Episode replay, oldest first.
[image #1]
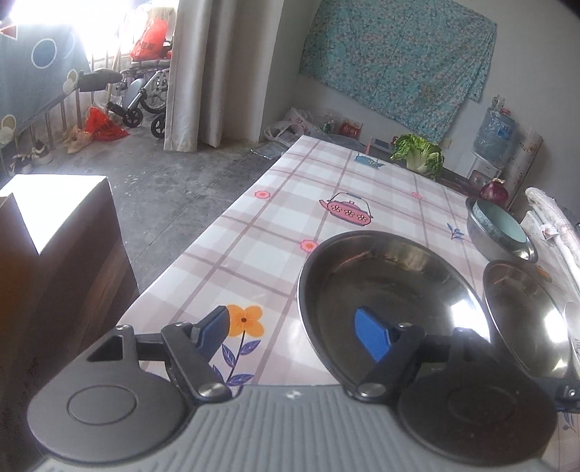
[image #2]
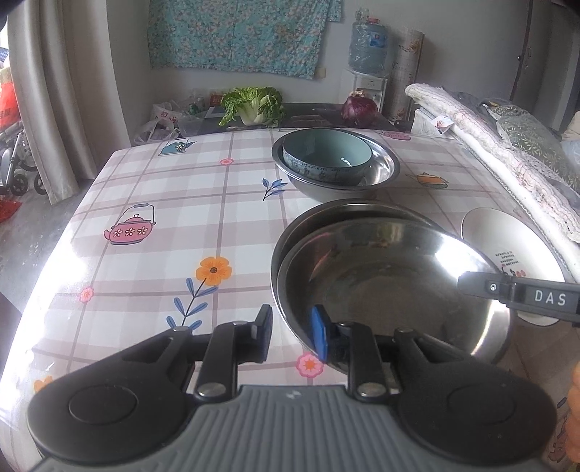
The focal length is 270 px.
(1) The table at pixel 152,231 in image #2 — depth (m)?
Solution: The camera sees the table at pixel 152,231 in image #2 at a depth of 0.289 m.
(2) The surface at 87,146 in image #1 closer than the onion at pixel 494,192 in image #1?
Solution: No
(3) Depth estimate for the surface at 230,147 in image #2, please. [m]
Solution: Looking through the camera, the surface at 230,147 in image #2 is about 0.435 m away.
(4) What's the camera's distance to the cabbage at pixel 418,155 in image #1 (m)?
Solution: The cabbage at pixel 418,155 in image #1 appears at a camera distance of 0.638 m.
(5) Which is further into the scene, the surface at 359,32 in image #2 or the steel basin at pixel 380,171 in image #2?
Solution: Given the surface at 359,32 in image #2 and the steel basin at pixel 380,171 in image #2, the farther one from the lens is the surface at 359,32 in image #2.
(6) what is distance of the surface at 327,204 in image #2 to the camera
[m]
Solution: The surface at 327,204 in image #2 is at a depth of 0.259 m.
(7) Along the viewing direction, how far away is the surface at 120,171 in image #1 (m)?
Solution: The range from the camera to the surface at 120,171 in image #1 is 1.184 m.
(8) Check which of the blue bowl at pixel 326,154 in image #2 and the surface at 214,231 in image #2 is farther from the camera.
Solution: Of the blue bowl at pixel 326,154 in image #2 and the surface at 214,231 in image #2, the more remote from the camera is the blue bowl at pixel 326,154 in image #2.
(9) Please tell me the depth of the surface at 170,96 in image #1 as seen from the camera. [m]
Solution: The distance between the camera and the surface at 170,96 in image #1 comes out to 1.180 m.
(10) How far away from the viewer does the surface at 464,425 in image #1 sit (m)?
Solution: From the lens, the surface at 464,425 in image #1 is about 0.041 m away.
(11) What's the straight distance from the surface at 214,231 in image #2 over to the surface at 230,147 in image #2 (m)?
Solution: As the crow flies, the surface at 214,231 in image #2 to the surface at 230,147 in image #2 is 0.211 m.
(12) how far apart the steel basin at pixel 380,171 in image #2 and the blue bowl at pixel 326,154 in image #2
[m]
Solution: The 3D distance between the steel basin at pixel 380,171 in image #2 and the blue bowl at pixel 326,154 in image #2 comes to 0.078 m.
